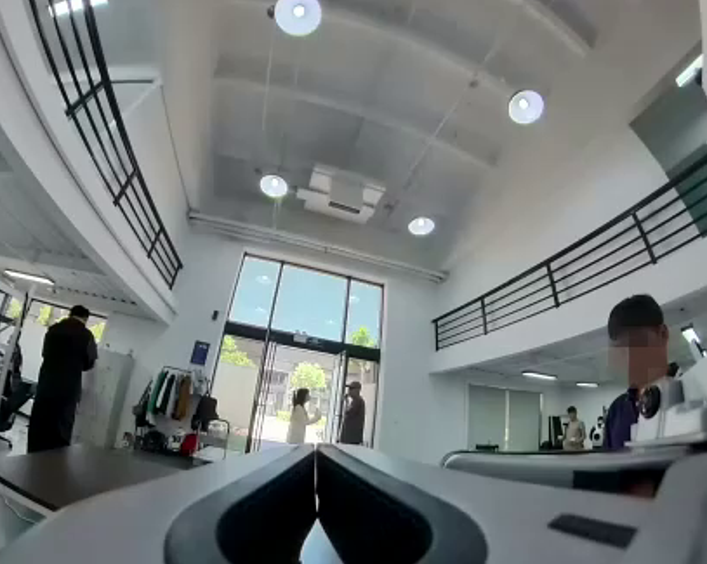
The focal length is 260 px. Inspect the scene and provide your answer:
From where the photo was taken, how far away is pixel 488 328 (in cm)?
466.8

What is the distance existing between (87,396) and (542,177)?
27.404 feet

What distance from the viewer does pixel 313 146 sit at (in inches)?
186.92

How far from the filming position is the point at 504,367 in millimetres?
5365

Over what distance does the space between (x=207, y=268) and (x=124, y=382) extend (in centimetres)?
271.6

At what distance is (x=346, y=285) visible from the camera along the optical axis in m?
6.156

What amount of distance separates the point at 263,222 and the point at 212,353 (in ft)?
9.998

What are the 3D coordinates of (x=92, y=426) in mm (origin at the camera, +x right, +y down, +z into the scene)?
(-4039, 2164, 2478)

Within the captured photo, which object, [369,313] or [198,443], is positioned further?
[369,313]

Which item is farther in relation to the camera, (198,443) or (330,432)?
(330,432)

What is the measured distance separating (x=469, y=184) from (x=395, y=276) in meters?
2.651

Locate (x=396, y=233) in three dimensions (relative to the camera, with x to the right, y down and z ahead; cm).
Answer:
(109.7, -123.0, 664.1)

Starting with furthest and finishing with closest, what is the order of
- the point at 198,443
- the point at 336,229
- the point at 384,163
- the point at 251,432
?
the point at 336,229 → the point at 384,163 → the point at 251,432 → the point at 198,443

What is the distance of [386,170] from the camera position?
5.192m

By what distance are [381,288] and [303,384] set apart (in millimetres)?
2926

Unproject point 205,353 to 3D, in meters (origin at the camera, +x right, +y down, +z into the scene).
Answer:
(-2.650, 1.250, 4.108)

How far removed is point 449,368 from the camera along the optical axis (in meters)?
5.087

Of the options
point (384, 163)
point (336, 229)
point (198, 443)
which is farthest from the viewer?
point (336, 229)

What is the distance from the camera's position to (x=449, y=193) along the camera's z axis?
5.566m

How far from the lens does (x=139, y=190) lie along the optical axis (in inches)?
110.30

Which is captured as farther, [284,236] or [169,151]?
[284,236]

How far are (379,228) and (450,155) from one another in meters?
2.365

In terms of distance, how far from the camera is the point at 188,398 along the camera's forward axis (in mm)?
3390
